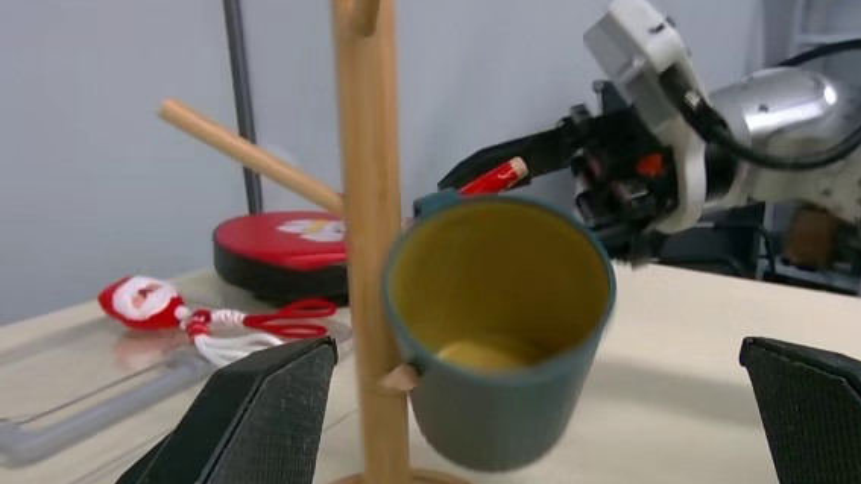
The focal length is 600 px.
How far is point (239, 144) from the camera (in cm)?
21.7
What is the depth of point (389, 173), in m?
0.226
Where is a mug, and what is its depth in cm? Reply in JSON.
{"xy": [501, 330], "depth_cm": 27.2}
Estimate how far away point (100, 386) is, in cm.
44.5
